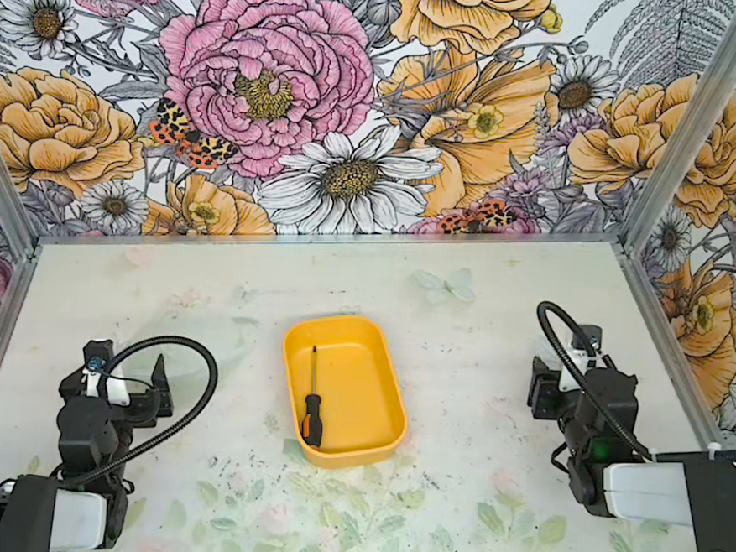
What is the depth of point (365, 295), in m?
1.156
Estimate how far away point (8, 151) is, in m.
1.120
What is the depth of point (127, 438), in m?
0.800
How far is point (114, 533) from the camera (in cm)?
70.7
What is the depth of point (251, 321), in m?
1.116
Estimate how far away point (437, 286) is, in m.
1.173
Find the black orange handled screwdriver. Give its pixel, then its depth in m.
(312, 433), 0.945 m
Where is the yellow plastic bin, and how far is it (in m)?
(348, 362), 1.056 m
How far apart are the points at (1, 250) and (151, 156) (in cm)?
34.6
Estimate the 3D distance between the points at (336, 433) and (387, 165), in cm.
49.1
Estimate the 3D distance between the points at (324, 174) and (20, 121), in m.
0.526
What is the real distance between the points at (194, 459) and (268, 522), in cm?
14.8
